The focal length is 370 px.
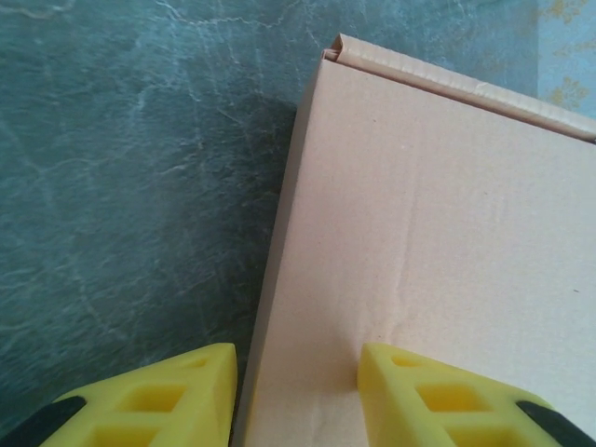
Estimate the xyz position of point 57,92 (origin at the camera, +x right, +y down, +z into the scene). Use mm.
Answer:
(-53, -30, 82)

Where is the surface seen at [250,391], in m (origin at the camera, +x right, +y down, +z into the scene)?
(-0.011, 0.043, 0.094)

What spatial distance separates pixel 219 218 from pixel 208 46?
0.053 m

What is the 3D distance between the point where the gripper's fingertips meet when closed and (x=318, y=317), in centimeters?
1.2

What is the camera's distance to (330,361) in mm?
93

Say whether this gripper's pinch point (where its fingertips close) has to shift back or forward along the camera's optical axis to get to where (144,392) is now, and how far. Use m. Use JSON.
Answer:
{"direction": "back", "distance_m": 0.022}

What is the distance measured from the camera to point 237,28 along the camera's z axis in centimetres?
12.0

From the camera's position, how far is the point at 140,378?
0.233 feet

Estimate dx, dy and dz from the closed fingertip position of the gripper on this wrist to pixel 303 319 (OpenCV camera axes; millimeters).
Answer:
(1, -11, -1)

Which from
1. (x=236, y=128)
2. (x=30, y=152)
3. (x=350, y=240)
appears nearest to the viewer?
(x=30, y=152)

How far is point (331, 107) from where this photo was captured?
0.102 metres

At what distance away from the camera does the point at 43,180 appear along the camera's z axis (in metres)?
0.080

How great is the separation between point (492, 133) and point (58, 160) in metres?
0.120

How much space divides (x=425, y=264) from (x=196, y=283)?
6.7 cm

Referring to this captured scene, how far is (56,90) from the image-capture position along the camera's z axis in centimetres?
8.2

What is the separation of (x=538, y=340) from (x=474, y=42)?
29.1cm

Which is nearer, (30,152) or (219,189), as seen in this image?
(30,152)

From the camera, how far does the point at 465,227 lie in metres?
0.109

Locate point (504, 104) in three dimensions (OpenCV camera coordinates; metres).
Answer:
(0.066, -0.038, 0.114)

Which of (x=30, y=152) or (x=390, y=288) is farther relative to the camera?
(x=390, y=288)

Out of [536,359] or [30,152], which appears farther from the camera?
[536,359]

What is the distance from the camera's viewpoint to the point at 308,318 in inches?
3.67

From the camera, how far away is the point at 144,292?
0.098 meters

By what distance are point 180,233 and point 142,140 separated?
27 millimetres

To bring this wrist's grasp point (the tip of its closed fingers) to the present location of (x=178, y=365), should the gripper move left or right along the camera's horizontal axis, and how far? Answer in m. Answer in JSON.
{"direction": "left", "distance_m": 0.025}

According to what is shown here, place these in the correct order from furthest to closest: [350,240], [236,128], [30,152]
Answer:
[236,128], [350,240], [30,152]

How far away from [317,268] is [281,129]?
0.205 feet
